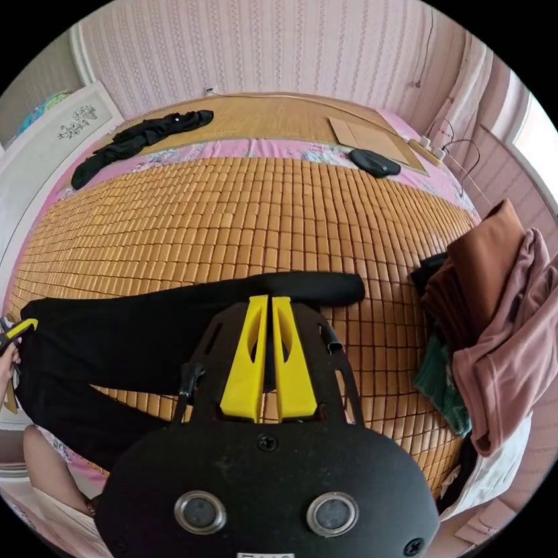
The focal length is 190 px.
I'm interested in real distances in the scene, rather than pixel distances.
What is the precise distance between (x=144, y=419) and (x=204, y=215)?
0.380m

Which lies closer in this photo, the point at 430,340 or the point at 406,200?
the point at 430,340

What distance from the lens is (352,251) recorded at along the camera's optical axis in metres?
0.321

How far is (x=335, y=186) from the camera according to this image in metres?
0.393

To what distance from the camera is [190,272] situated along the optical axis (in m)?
0.290

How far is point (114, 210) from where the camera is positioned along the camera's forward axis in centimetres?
36.7

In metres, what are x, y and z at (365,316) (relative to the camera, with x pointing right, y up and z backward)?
(0.135, -0.057, -0.267)

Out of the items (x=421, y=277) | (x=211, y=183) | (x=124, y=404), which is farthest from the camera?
(x=211, y=183)

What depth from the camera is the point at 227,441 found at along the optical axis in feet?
0.125

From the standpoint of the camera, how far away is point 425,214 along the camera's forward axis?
1.268 feet

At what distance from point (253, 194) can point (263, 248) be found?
0.464ft

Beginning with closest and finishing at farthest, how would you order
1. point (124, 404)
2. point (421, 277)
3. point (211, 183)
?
point (124, 404)
point (421, 277)
point (211, 183)

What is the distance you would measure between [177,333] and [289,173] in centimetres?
41.4

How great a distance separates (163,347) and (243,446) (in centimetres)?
26.4

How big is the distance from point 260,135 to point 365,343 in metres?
0.649

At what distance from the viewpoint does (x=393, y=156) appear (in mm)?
504

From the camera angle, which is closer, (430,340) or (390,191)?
(430,340)

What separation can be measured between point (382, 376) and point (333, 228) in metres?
0.269

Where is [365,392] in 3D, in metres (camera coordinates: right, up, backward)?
(0.128, -0.160, -0.218)

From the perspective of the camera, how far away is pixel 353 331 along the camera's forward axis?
10.14 inches

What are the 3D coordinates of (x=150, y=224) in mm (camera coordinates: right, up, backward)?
(-276, 124, -335)

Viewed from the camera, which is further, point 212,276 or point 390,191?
point 390,191

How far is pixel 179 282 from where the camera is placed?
284mm
